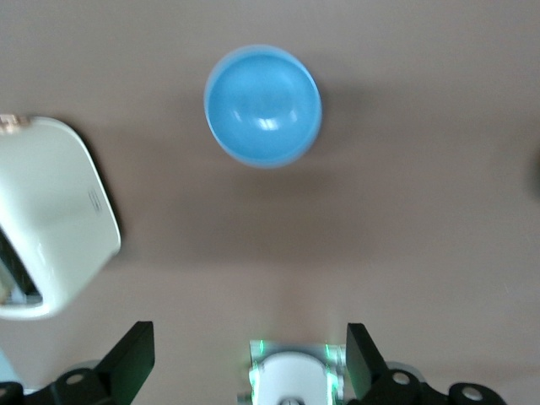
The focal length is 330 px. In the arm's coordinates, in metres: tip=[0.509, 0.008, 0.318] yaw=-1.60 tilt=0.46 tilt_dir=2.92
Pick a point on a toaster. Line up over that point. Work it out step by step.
Toaster: pixel (51, 219)
Spot straight below the gripper: (284, 135)
Offset right in the image: about -0.276 m
Offset up in the image: about -0.072 m
Image right, in the arm's axes = (cos(yaw), sin(yaw)) = (cos(-1.60), sin(-1.60)) = (-0.029, -1.000)
Image up, in the arm's axes = (-sin(yaw), cos(yaw)) = (1.000, -0.029)
Move = offset right * image right + offset up * image up = -0.276 * (-0.029, -1.000) + (-0.072) * (1.000, -0.029) = (-0.064, 0.278) m
Goal = tip + move = (0.509, 0.008) + (-0.064, 0.278) = (0.445, 0.286) m
Distance to move = sqrt((-0.064)^2 + 0.278^2) = 0.285 m
Lined up before moving (within 0.02 m)? 0.285 >= 0.02, so no
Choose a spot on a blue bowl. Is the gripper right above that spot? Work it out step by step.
Blue bowl: pixel (262, 105)
Spot straight below the gripper: (284, 135)
Offset right in the image: about -0.029 m
Offset up in the image: about 0.035 m
Image right, in the arm's axes = (cos(yaw), sin(yaw)) = (cos(-1.60), sin(-1.60)) = (-0.029, -1.000)
Image up, in the arm's axes = (-sin(yaw), cos(yaw)) = (1.000, -0.029)
Move = offset right * image right + offset up * image up = -0.029 * (-0.029, -1.000) + 0.035 * (1.000, -0.029) = (0.036, 0.028) m
Goal = tip + move = (0.509, 0.008) + (0.036, 0.028) = (0.545, 0.036) m
Distance to move = sqrt(0.036^2 + 0.028^2) = 0.046 m
Lined up (within 0.02 m)? 0.046 >= 0.02, so no
